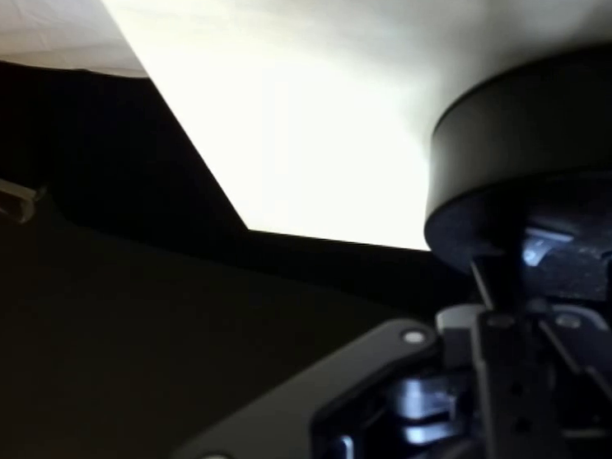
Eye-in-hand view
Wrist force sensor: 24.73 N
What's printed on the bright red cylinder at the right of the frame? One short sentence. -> The cylinder-like object on the right is black, not red, and no print is visible on it.
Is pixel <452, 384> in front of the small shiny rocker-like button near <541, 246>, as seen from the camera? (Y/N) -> Y.
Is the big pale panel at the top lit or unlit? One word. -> Lit
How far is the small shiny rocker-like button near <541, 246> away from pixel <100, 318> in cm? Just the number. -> 217.6
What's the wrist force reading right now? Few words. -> 24.73 N
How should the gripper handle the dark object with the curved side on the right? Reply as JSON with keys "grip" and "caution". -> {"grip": "close slowly on the curved side with moderate force", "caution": "avoid pressing the shiny part on its flat face"}
